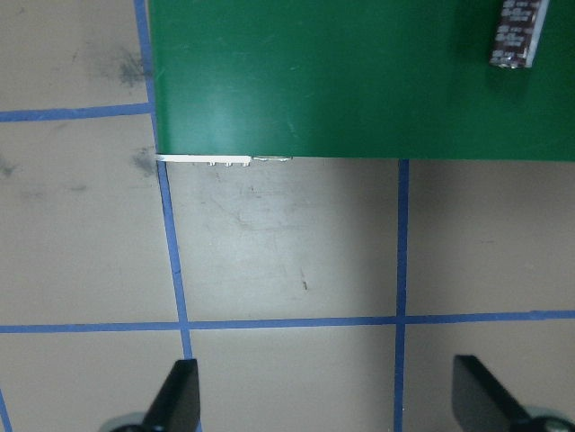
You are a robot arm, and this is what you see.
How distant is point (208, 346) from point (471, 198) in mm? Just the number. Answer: 326
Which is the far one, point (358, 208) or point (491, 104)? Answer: point (358, 208)
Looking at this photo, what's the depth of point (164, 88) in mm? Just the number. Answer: 334
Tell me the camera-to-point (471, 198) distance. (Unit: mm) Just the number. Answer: 416
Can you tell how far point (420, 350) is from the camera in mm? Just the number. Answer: 463
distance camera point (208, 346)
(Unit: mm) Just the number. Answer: 473
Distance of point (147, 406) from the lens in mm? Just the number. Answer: 497
